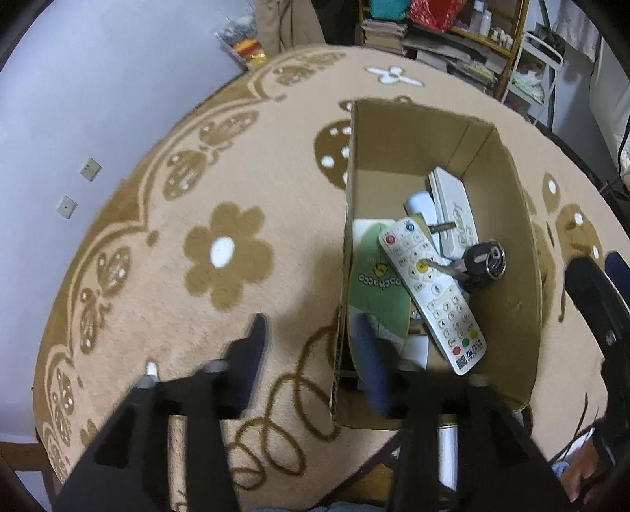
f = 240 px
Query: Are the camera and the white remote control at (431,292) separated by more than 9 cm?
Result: yes
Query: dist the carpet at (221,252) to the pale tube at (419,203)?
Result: 21.8 cm
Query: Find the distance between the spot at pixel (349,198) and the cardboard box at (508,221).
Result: 14.3 cm
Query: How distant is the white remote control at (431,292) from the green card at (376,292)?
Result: 4.7 cm
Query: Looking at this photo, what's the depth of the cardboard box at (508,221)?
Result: 15.5 cm
